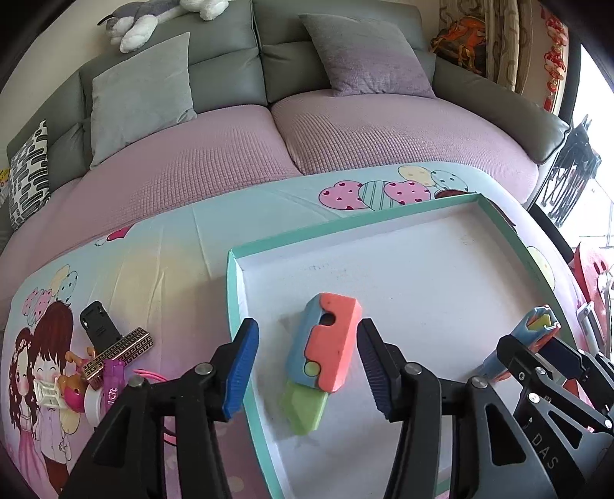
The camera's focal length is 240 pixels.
Operator: Judging by depth only, is the printed cloth at <161, 261> nearer to the viewer than the patterned bar at <118, 352>? (yes/no)
Robot: No.
Operator: Is point <328, 84> nearer to the point the photo was taken from than the tray at <422, 214>? (yes/no)
Robot: No.
Operator: dist the tray at <422, 214> to the printed cloth at <161, 261>, in centimetres? Answer in a sentence.
Robot: A string stretched from the tray at <422, 214> to the printed cloth at <161, 261> would measure 29.0 cm.
Operator: I'd like to know the distance between point <129, 188> and the patterned bar at <118, 352>. (in centimetres) Answer in a sentence.
Robot: The straight-line distance between point <129, 188> and the patterned bar at <118, 352> is 36.5 cm.
